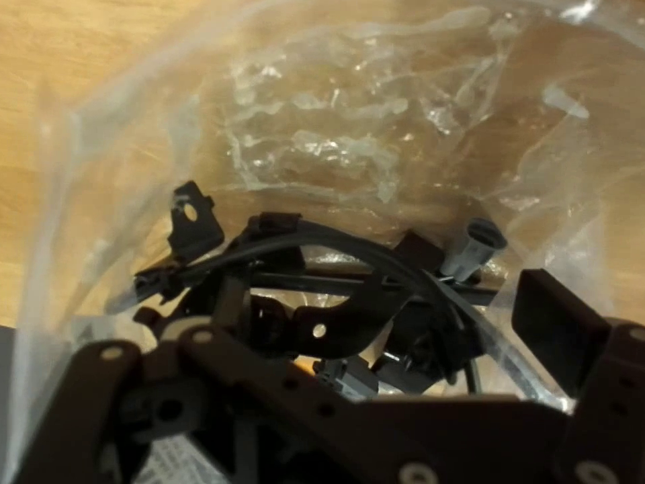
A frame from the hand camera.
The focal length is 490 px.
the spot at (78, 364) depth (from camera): 9.9 cm.
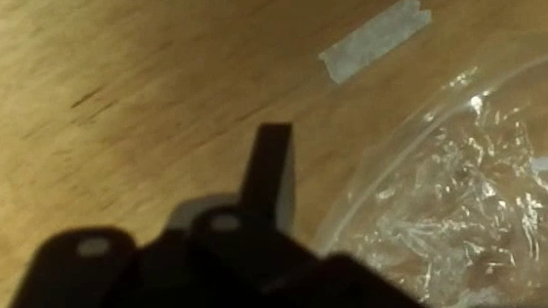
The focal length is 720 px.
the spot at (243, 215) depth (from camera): 11.8 cm.
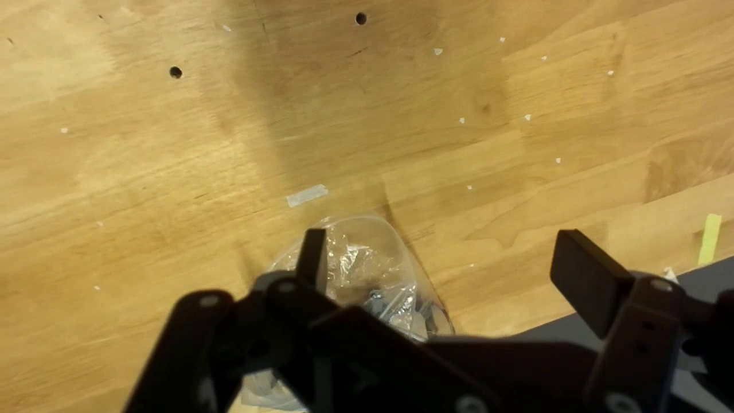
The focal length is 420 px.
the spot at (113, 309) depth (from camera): 42.7 cm.
